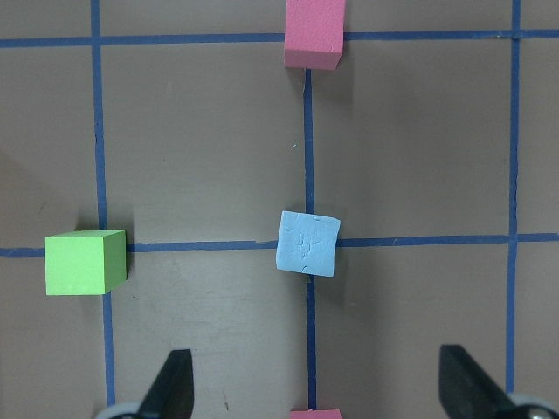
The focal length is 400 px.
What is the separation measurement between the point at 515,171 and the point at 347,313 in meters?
0.260

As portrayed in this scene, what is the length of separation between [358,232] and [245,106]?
198mm

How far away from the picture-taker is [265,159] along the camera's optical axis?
472 mm

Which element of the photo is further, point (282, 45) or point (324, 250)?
point (282, 45)

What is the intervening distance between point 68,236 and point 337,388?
35.0 cm

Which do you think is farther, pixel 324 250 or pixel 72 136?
pixel 72 136

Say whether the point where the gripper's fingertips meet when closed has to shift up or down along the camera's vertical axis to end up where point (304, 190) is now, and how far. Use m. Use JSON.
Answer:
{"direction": "up", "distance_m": 0.081}

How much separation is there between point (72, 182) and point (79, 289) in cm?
13.2

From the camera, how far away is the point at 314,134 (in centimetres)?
47.2

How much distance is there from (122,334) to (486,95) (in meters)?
0.511

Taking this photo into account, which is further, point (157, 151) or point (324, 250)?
point (157, 151)

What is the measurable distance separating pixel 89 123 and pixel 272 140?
21.1 centimetres

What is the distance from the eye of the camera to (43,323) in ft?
1.567

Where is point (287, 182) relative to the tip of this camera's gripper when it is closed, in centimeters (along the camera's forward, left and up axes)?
(31.4, 0.5, 9.1)

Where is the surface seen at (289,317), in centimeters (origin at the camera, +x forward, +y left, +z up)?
(48.2, -0.9, -12.7)

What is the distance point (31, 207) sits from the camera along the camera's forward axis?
0.470 m

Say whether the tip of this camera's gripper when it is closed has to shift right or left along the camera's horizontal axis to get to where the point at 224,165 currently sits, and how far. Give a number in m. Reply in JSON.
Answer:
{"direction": "left", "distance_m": 0.080}

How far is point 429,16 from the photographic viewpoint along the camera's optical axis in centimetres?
46.6

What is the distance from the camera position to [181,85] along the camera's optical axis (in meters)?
0.466

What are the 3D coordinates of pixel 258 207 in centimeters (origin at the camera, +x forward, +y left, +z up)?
(47.5, 2.7, 0.5)

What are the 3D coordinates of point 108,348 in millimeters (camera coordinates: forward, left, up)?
(481, 206, -164)

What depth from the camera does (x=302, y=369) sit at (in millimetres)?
486

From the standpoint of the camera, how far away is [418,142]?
474mm

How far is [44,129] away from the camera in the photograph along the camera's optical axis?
46.6cm

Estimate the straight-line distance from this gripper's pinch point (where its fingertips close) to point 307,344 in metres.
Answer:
0.340
